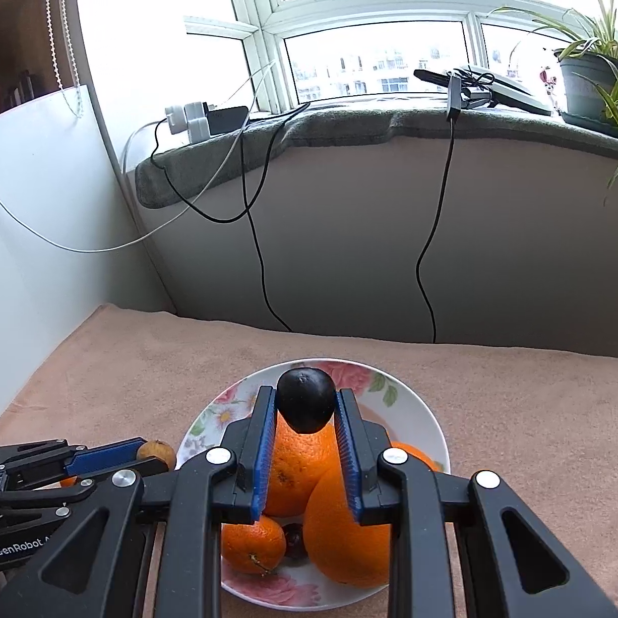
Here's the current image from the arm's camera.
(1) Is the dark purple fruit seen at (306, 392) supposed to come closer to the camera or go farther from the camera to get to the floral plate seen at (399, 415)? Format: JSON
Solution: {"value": "farther"}
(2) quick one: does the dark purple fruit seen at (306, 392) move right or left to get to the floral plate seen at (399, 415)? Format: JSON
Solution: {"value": "right"}
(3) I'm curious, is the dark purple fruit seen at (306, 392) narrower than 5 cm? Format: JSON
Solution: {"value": true}
